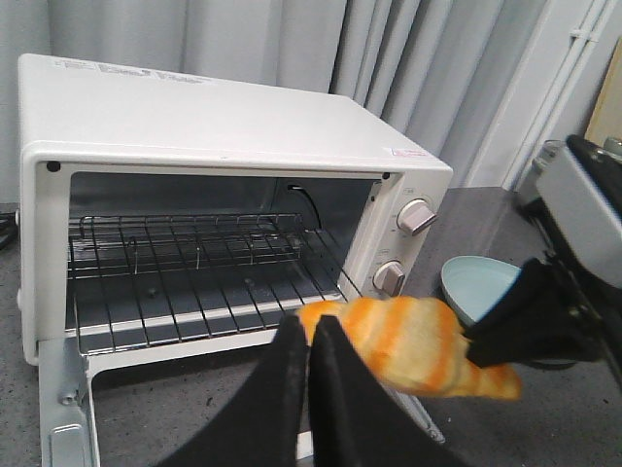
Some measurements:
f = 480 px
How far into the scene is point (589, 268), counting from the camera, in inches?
8.7 inches or so.
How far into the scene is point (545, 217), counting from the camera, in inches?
10.6 inches or so.
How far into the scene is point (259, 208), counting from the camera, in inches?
25.6 inches or so.
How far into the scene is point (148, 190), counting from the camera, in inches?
21.9 inches or so.
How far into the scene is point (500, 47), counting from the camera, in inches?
34.1 inches or so.
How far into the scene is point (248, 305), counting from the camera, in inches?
18.2 inches or so.
